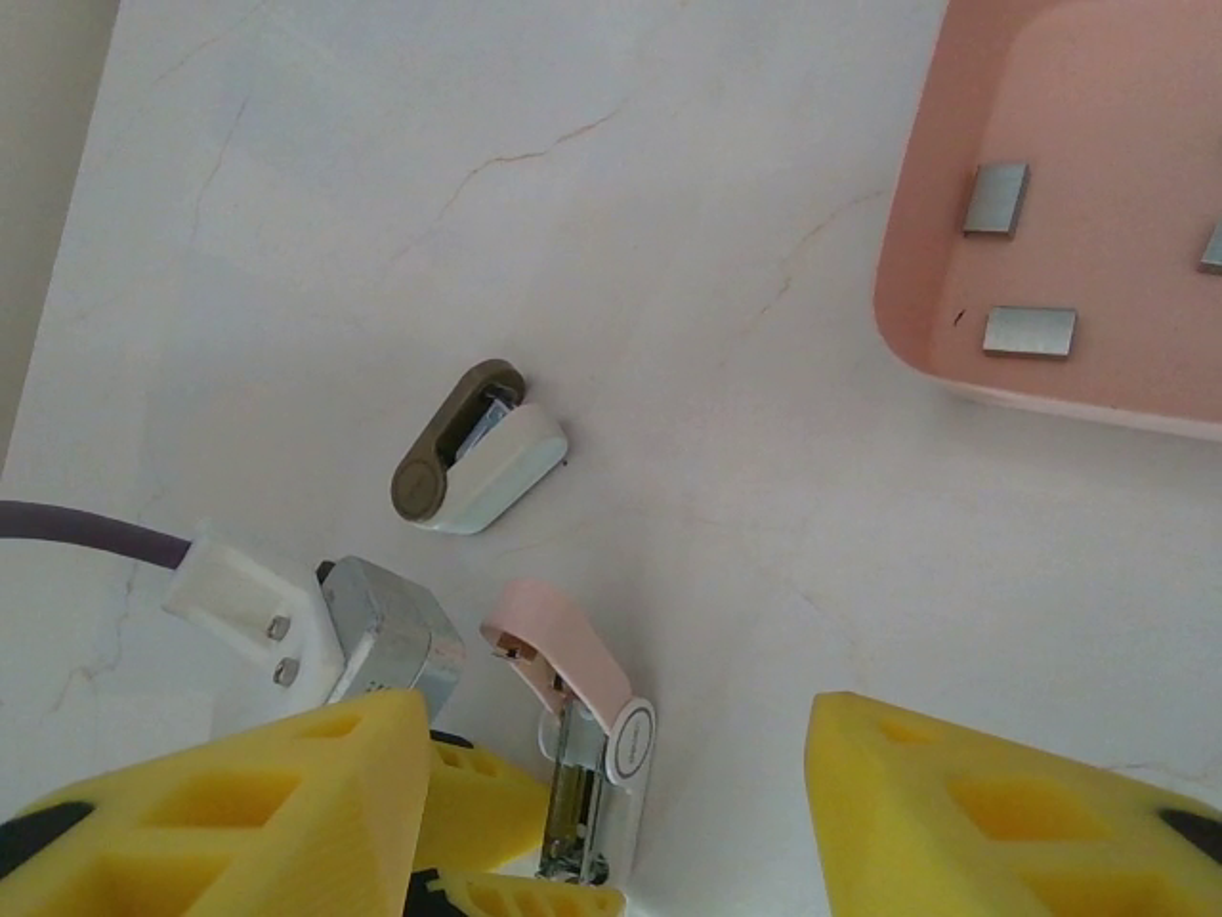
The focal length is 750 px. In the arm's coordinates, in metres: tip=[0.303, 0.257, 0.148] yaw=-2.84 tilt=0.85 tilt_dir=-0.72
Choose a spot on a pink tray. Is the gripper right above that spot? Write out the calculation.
Pink tray: pixel (913, 304)
Spot straight below the gripper: (863, 678)
Gap right in the image ~ 0.025 m
Gap up in the image ~ 0.096 m
Image right, in the arm's axes = (cos(yaw), sin(yaw)) = (cos(-2.84), sin(-2.84)) = (-0.955, -0.297)
Image up, in the arm's axes = (-sin(yaw), cos(yaw)) = (0.297, -0.955)
Move = gap right * image right + gap up * image up = 0.025 * (-0.955, -0.297) + 0.096 * (0.297, -0.955) = (0.005, -0.099) m
Goal = tip + move = (0.303, 0.257) + (0.005, -0.099) = (0.308, 0.158) m
Distance to move = sqrt(0.005**2 + (-0.099)**2) = 0.099 m
Lined up (within 0.02 m)? 0.099 >= 0.02, so no
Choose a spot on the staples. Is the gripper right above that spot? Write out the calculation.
Staples: pixel (1030, 331)
Spot straight below the gripper: (863, 678)
Gap right in the image ~ 0.050 m
Gap up in the image ~ 0.089 m
Image right, in the arm's axes = (cos(yaw), sin(yaw)) = (cos(-2.84), sin(-2.84)) = (-0.955, -0.297)
Image up, in the arm's axes = (-sin(yaw), cos(yaw)) = (0.297, -0.955)
Move = gap right * image right + gap up * image up = 0.050 * (-0.955, -0.297) + 0.089 * (0.297, -0.955) = (-0.021, -0.100) m
Goal = tip + move = (0.303, 0.257) + (-0.021, -0.100) = (0.282, 0.157) m
Distance to move = sqrt((-0.021)**2 + (-0.100)**2) = 0.102 m
Lined up (within 0.02 m)? 0.102 >= 0.02, so no
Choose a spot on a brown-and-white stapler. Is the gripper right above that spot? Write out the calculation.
Brown-and-white stapler: pixel (476, 457)
Spot straight below the gripper: (863, 678)
Gap right in the image ~ -0.121 m
Gap up in the image ~ 0.070 m
Image right, in the arm's axes = (cos(yaw), sin(yaw)) = (cos(-2.84), sin(-2.84)) = (-0.955, -0.297)
Image up, in the arm's axes = (-sin(yaw), cos(yaw)) = (0.297, -0.955)
Move = gap right * image right + gap up * image up = -0.121 * (-0.955, -0.297) + 0.070 * (0.297, -0.955) = (0.136, -0.031) m
Goal = tip + move = (0.303, 0.257) + (0.136, -0.031) = (0.439, 0.226) m
Distance to move = sqrt(0.136**2 + (-0.031)**2) = 0.139 m
Lined up (within 0.02 m)? 0.139 >= 0.02, so no
